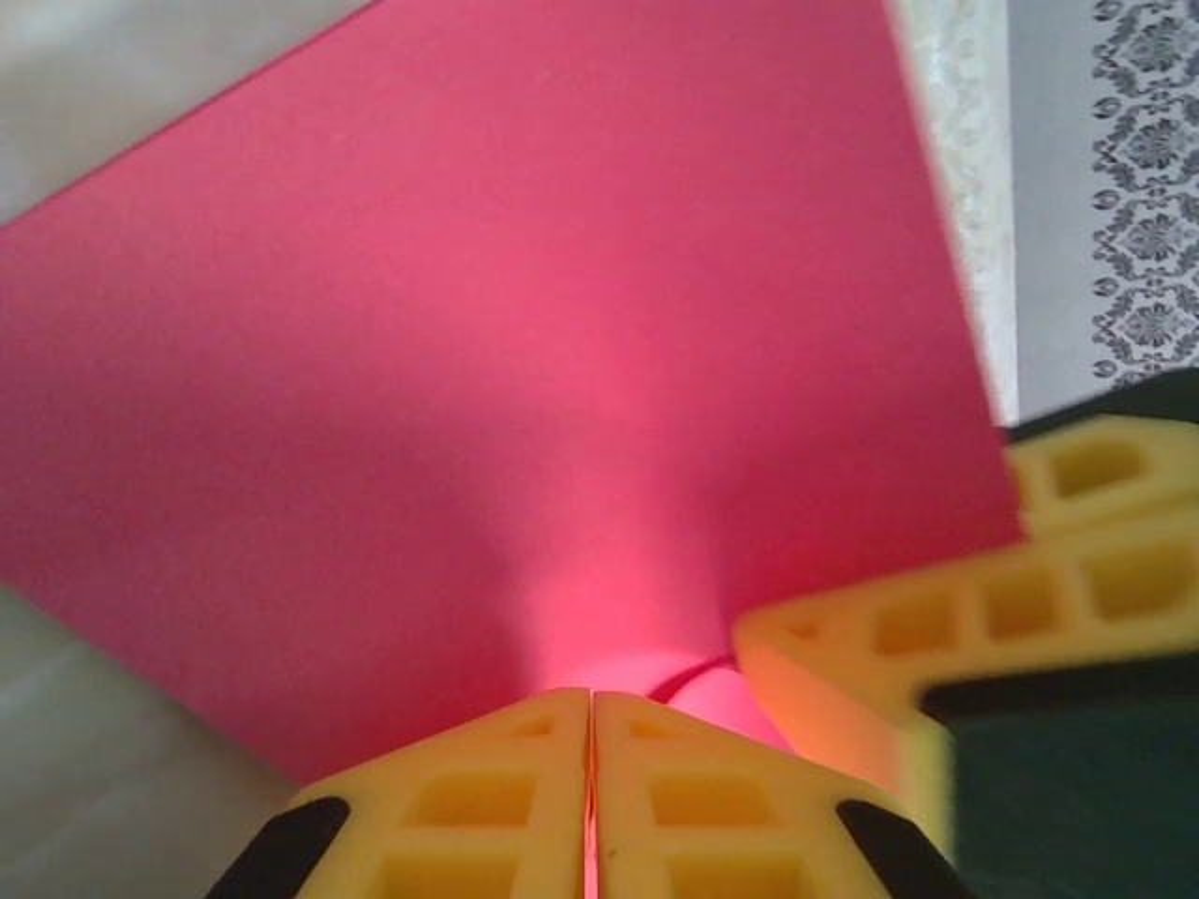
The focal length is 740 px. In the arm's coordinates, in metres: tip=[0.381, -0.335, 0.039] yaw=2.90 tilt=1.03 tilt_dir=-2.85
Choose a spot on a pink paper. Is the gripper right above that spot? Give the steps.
Pink paper: pixel (518, 341)
Where the gripper would land: (593, 724)
Error right in the picture: about -0.022 m
Error up in the picture: about 0.045 m
Picture right, in the arm's axes = (cos(yaw), sin(yaw)) = (cos(2.90), sin(2.90)) = (-0.971, 0.239)
Picture up, in the arm's axes = (-sin(yaw), cos(yaw)) = (-0.239, -0.971)
Move = error right * picture right + error up * picture up = -0.022 * (-0.971, 0.239) + 0.045 * (-0.239, -0.971) = (0.011, -0.049) m
Goal = tip + move = (0.381, -0.335) + (0.011, -0.049) = (0.392, -0.384) m
Distance to move = sqrt(0.011^2 + (-0.049)^2) = 0.050 m
Lined up (within 0.02 m)? 0.050 >= 0.02, so no
